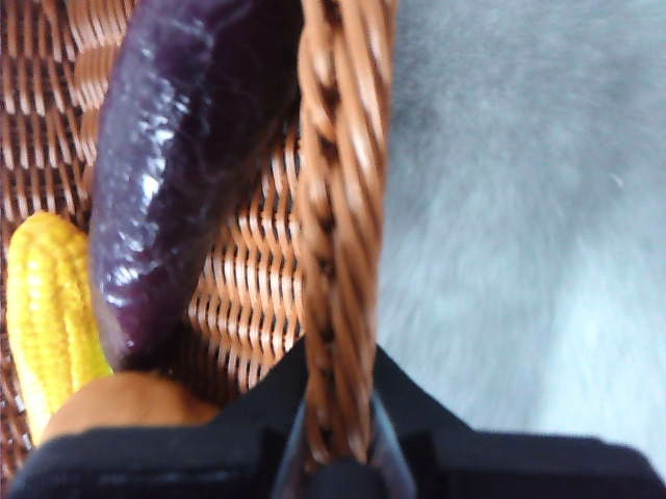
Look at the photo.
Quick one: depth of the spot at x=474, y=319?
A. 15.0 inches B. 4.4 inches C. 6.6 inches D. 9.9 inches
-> C.
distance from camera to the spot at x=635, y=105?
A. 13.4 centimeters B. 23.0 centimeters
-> A.
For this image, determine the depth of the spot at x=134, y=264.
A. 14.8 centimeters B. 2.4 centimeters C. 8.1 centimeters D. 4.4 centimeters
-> A.
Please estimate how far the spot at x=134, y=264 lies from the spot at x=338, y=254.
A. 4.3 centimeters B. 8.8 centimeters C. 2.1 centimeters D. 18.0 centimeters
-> B.
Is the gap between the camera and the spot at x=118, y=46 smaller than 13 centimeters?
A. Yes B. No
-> B.
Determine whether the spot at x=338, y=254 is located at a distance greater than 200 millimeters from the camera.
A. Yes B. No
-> B.
